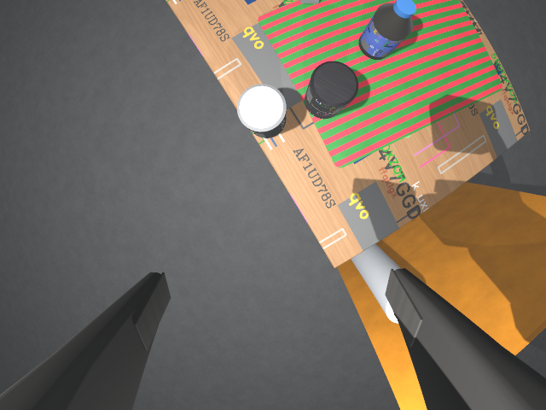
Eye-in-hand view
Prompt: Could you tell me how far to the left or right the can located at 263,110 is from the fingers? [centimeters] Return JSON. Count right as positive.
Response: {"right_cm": -1.6}

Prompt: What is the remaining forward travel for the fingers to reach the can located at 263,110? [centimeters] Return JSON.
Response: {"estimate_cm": 29.9}

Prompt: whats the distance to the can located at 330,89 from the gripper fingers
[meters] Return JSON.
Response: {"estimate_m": 0.319}

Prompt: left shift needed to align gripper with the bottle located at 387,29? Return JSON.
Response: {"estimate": false}

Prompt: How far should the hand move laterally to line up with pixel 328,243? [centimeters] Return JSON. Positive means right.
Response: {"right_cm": 9.7}

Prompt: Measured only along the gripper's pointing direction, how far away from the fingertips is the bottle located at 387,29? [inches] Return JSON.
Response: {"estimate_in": 12.9}

